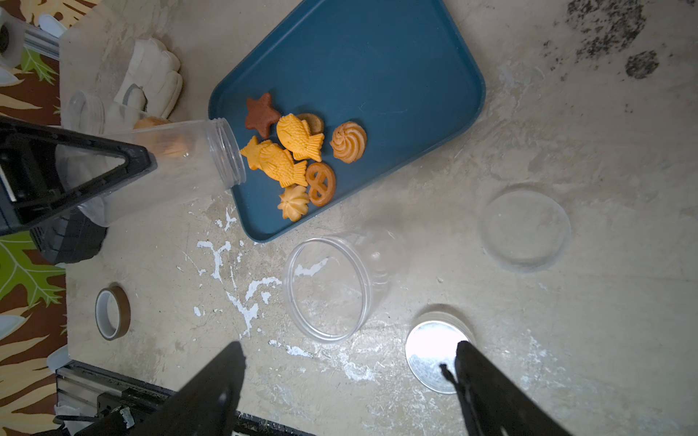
Input: In the image, to move the jar at pixel <188, 158> to the tray at pixel <377, 56>, is the direction down or up?
Output: up
Input: so is the bare tub at pixel <328, 286> more than 5 cm from the fingertips in a straight line or what? True or false?
Output: True
Input: If the fingertips moved straight toward the cookies at pixel <297, 137> and could travel 16 cm, would they reach it? True or false?
Output: False
Input: Gripper needs to line up with the jar at pixel <188, 158>. Right or left?
Output: left
Input: Are my jaws positioned on the left of the tray at pixel <377, 56>? True or false?
Output: True
Input: When the tray at pixel <377, 56> is the comparison point, does the bare tub at pixel <328, 286> sit farther from the camera or closer to it?
Output: closer
